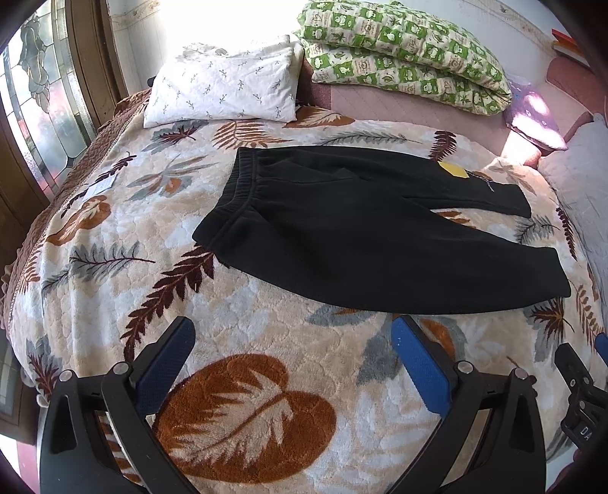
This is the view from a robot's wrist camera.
For this photo, is the yellow tag or point (141, 117) closer to the camera? Tell me briefly.
Pretty sure it's the yellow tag.
What distance is there between point (244, 130) and point (447, 268), in centimeters? Tell me briefly.
~43.1 centimeters
Give me the depth of the white pillow. In centimeters, please. Tell me briefly.
Depth: 39.9 centimeters.
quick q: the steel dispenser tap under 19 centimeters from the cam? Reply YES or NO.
I don't see any steel dispenser tap in this image.
How far is point (244, 271) from where the picture was taken, in centimeters? Tell me briefly.
21.1 centimeters, roughly.
